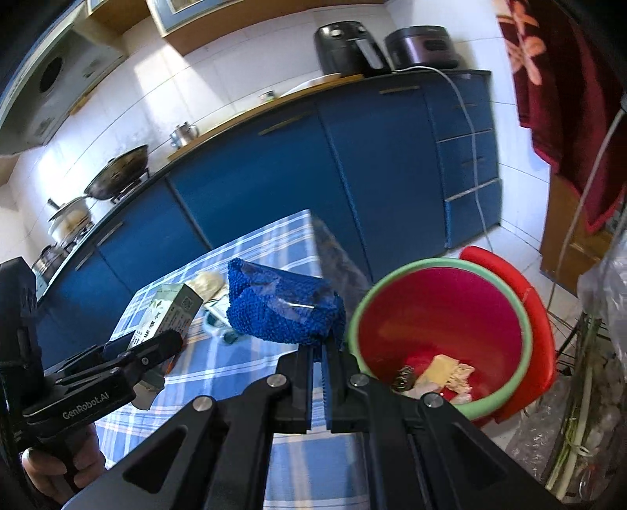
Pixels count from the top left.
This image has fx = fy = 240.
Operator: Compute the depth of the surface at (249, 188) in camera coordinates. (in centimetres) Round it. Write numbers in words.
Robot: sixty-four centimetres
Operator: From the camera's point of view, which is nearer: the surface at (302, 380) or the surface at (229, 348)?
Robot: the surface at (302, 380)
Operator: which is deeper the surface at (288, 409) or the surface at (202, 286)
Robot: the surface at (202, 286)
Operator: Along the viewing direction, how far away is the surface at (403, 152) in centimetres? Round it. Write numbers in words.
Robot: sixty-eight centimetres
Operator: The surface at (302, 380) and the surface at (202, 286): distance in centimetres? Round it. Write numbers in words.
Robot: twenty-nine centimetres
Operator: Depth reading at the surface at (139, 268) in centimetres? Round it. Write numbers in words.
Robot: sixty-six centimetres
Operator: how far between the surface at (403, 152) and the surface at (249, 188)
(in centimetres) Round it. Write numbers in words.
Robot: fifty centimetres
